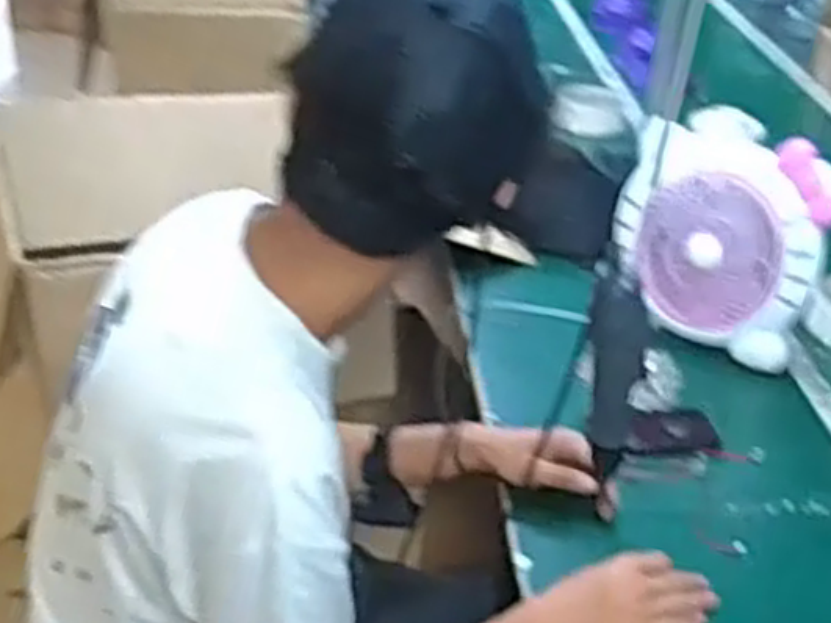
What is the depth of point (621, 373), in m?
0.87
